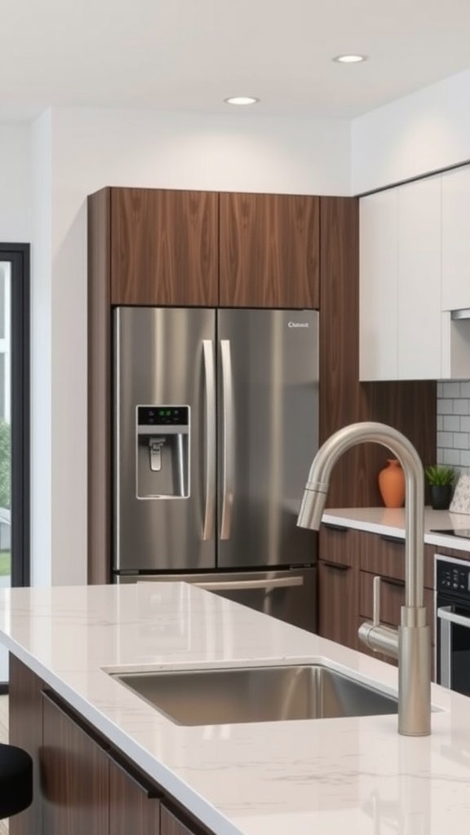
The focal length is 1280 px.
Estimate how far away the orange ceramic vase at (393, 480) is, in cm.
566.8
